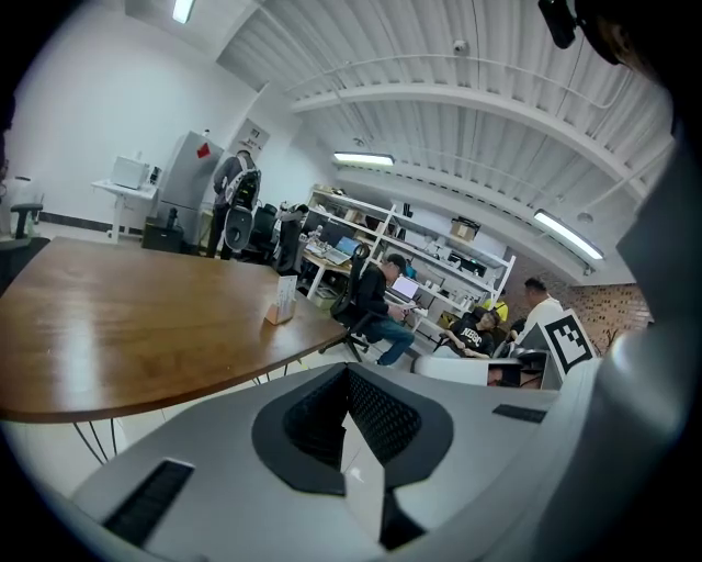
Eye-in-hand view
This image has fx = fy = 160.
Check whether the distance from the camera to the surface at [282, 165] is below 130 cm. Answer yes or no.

No

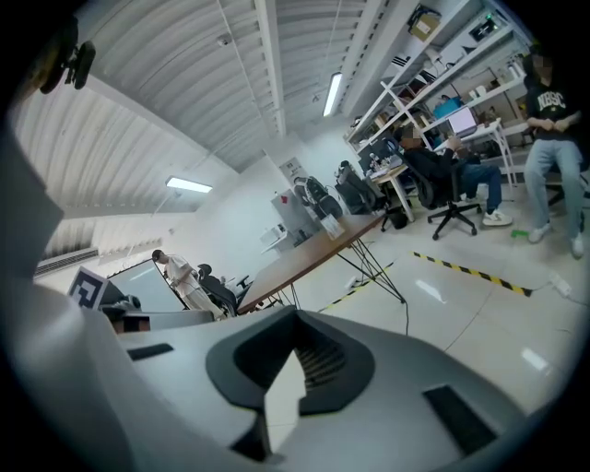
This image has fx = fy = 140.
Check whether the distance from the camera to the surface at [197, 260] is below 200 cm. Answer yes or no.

No

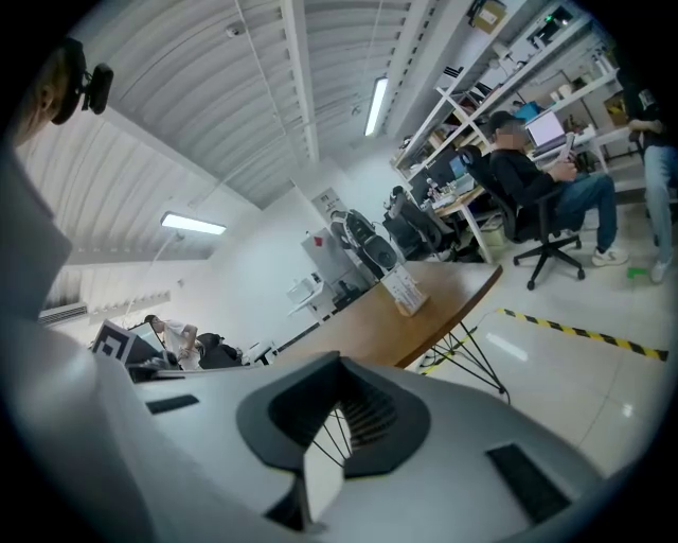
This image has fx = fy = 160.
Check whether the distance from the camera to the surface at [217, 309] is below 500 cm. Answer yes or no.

Yes

